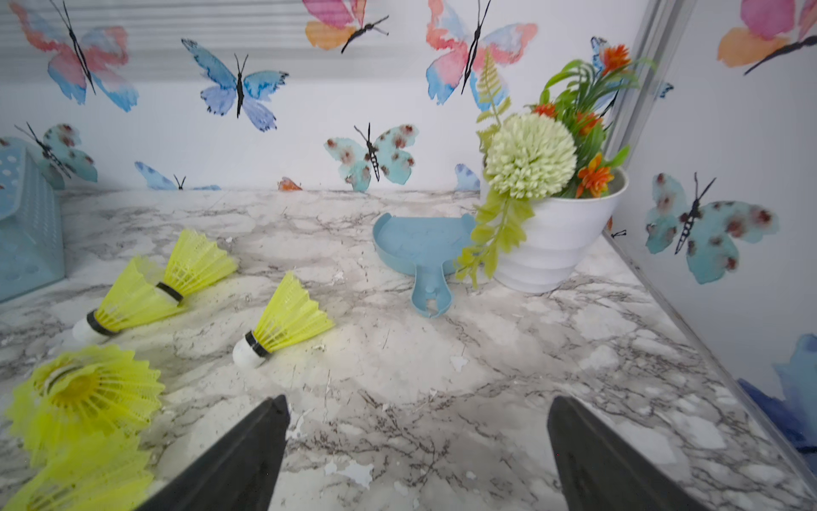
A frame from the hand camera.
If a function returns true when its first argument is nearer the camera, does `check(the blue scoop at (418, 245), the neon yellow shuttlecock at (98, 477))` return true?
no
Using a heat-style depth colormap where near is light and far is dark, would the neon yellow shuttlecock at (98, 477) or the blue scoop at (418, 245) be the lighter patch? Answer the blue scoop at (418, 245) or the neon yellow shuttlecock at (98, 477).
the neon yellow shuttlecock
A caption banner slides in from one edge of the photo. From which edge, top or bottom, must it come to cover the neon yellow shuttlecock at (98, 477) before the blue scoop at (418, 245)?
bottom
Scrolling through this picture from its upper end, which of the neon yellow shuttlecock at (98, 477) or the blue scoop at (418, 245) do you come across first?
the blue scoop
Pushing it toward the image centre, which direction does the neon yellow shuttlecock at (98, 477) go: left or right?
right
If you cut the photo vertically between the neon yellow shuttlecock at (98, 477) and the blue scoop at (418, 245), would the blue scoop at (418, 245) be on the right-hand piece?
yes
